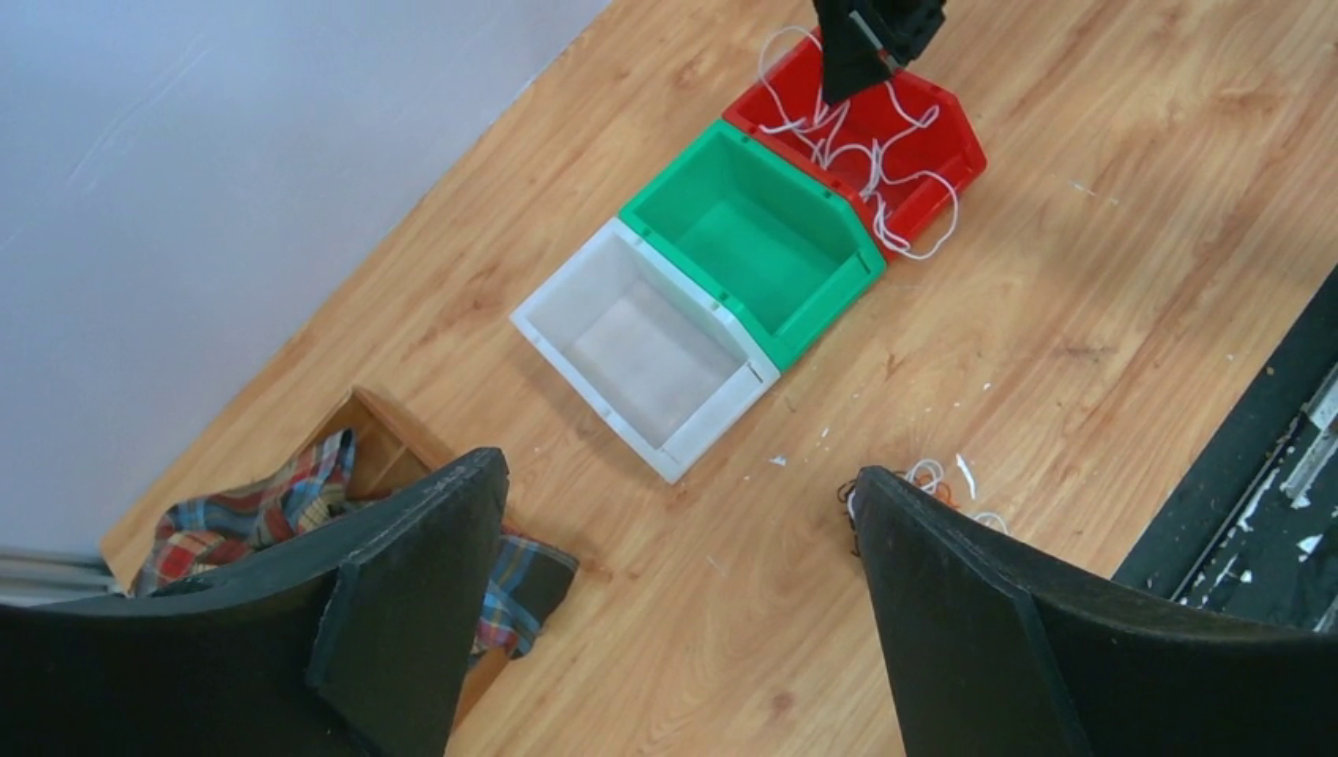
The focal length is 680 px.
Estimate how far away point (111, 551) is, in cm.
65.9
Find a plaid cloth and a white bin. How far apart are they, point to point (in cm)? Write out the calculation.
Plaid cloth: at (220, 527), depth ≈ 50.6 cm
White bin: at (642, 343), depth ≈ 59.6 cm
Difference across the image ≈ 34.4 cm
Depth difference = 59.6 - 50.6 = 9.0 cm
Total distance = √(difference across the image² + depth difference²) = √(34.4² + 9.0²) = 35.6 cm
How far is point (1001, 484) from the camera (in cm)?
48.8
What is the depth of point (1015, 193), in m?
0.563
